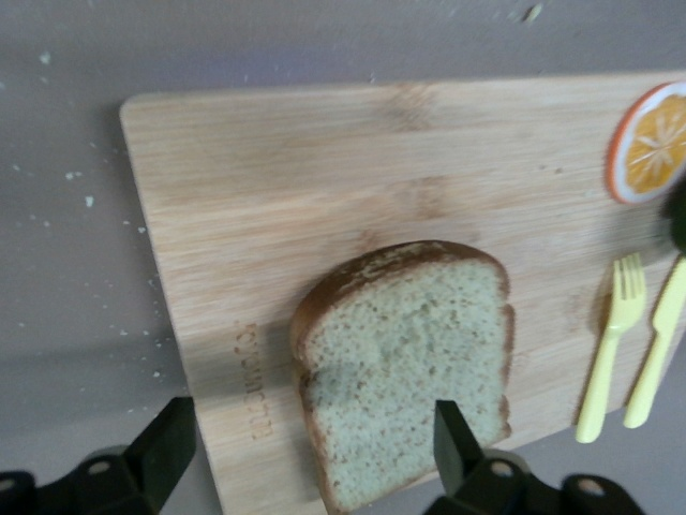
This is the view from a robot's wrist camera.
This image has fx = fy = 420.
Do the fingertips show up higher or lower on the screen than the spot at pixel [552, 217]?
Lower
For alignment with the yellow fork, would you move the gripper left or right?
Right
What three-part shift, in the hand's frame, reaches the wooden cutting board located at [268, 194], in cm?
Left by 1.7 cm; up by 8.4 cm; back by 0.5 cm
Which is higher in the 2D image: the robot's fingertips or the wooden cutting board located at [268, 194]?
The wooden cutting board located at [268, 194]
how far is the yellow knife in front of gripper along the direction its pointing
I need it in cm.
11.7 cm
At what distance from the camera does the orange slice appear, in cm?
19.8 cm
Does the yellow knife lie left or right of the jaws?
Right
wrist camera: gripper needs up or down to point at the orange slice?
Up
